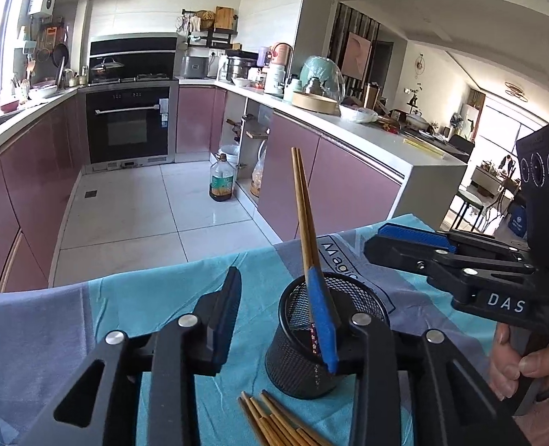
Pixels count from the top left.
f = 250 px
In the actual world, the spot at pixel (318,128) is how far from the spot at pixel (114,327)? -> approximately 88 cm
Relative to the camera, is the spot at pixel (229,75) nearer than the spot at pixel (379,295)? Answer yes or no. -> no
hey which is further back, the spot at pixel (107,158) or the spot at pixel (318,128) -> the spot at pixel (107,158)
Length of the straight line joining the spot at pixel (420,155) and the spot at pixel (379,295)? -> approximately 59 cm
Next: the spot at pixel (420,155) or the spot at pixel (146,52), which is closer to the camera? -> the spot at pixel (420,155)
